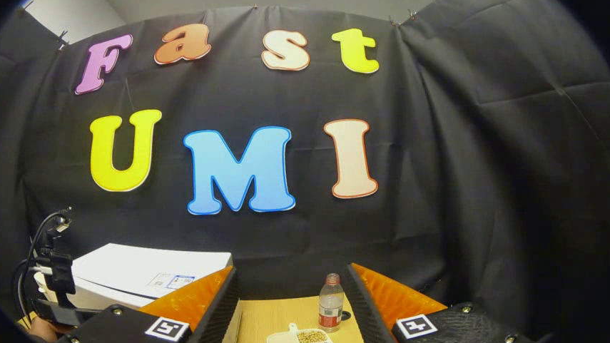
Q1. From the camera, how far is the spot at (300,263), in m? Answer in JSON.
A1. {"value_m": 0.683}

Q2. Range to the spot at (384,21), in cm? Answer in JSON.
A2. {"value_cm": 89.0}

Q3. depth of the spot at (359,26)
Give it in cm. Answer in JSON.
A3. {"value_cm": 84.8}

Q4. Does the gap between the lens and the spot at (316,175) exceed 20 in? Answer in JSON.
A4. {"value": true}

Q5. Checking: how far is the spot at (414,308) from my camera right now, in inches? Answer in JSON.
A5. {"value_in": 3.2}

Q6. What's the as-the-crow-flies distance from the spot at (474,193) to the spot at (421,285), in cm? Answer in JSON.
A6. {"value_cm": 45.8}

